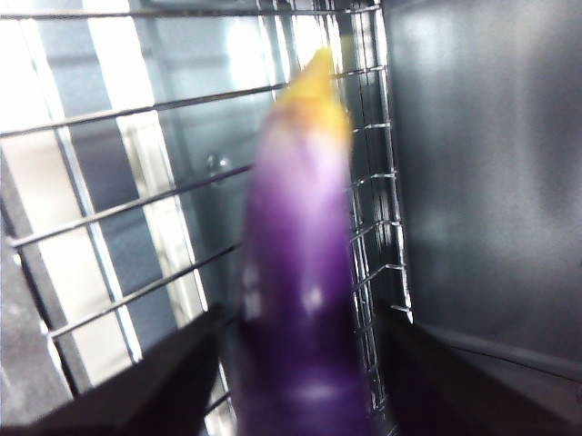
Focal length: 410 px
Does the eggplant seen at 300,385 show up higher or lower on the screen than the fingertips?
lower
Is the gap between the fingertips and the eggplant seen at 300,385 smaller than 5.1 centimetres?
yes
